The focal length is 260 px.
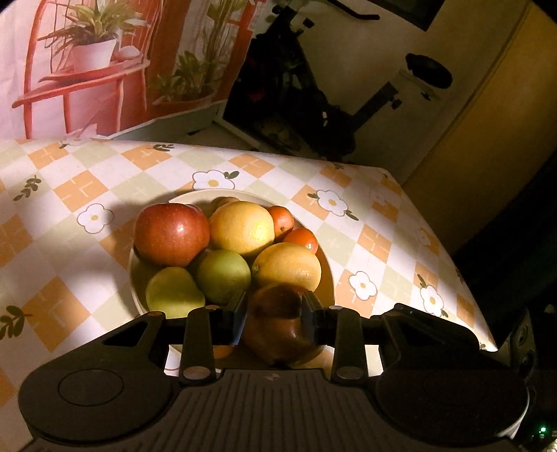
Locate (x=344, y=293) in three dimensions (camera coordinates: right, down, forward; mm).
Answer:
(84, 68, 293)

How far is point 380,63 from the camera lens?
1.011 m

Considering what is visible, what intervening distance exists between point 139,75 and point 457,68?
1.355 m

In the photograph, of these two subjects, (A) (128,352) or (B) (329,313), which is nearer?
(A) (128,352)

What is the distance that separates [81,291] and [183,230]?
4.59 inches

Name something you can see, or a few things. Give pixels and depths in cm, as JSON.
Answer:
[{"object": "green apple", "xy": [223, 276], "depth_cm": 20.0}, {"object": "red apple", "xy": [171, 234], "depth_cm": 19.2}, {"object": "exercise bike", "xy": [335, 128], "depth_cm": 106.5}, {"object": "green pear", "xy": [173, 293], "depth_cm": 17.6}, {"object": "bowl", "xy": [329, 278], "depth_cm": 26.4}, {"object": "dark brown-red fruit", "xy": [275, 330], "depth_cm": 14.9}]

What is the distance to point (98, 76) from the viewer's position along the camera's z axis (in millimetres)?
515

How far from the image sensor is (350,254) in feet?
1.108

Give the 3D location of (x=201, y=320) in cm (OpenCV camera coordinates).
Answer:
(-2.7, 3.2, 9.2)

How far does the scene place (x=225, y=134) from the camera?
50.42 inches

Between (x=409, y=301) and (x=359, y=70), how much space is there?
1.241 metres

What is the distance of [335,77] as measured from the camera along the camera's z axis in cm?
117.6

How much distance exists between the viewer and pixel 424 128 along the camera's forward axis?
35.52 inches

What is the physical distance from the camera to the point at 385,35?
0.913 metres

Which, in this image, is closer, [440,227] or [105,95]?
[105,95]

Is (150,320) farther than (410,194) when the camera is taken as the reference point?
No

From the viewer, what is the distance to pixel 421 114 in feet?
2.881

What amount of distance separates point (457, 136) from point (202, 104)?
1.018 meters
